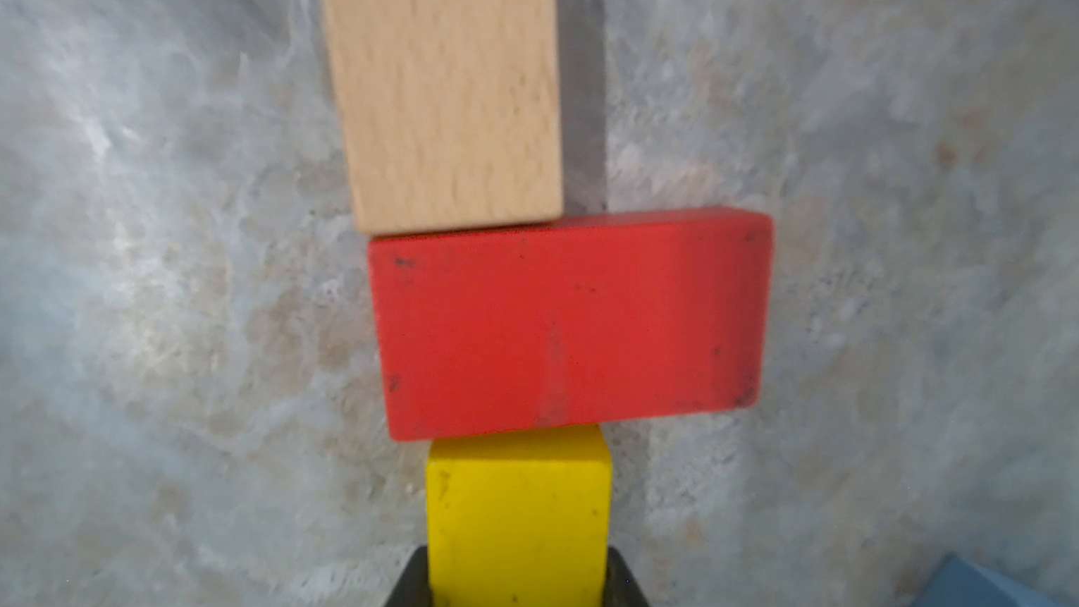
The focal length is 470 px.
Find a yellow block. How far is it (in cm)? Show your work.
Position in the image: (520, 490)
Edges: (430, 575), (605, 575)
Apparent size = 605 - 430 = 175 px
Physical size ≈ 2.9 cm
Distance = focal length · physical size / apparent size = 470 · 2.9 / 175 = 7.8 cm
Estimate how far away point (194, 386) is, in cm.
8.4
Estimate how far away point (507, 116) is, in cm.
6.5
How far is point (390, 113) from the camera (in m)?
0.064
